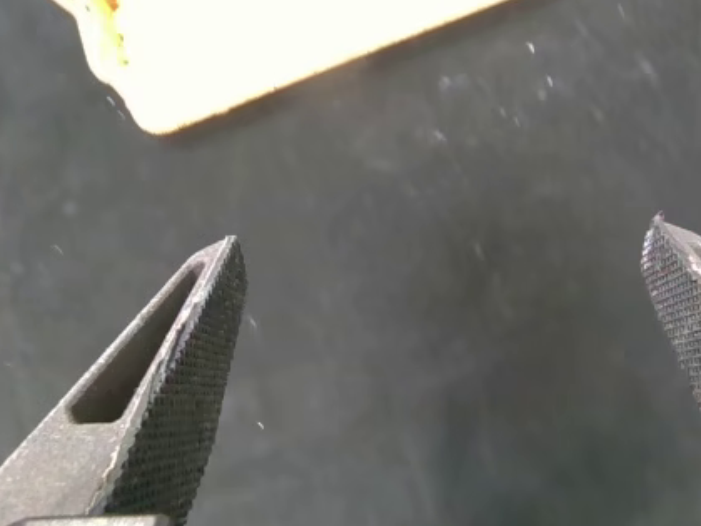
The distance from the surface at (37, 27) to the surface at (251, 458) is 488 mm.
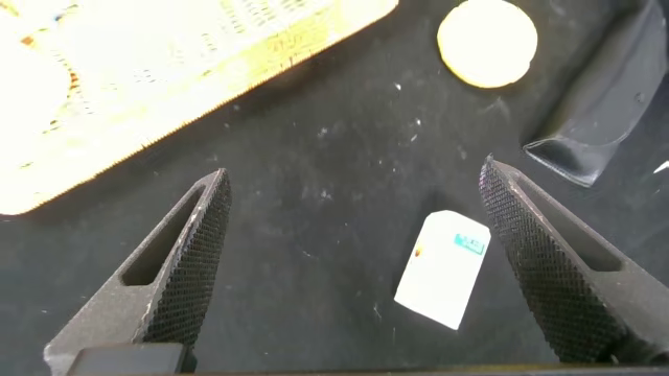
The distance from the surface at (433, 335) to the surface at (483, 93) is 221 mm.
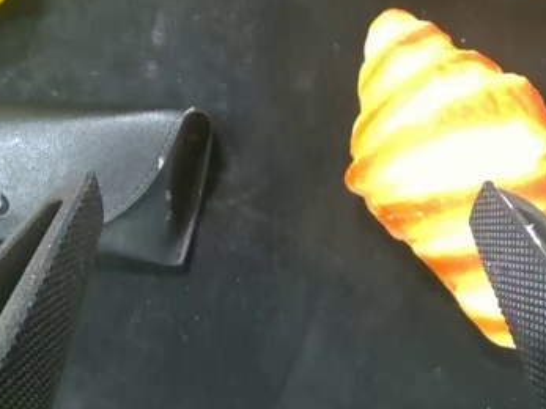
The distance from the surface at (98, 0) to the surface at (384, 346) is 227 mm.
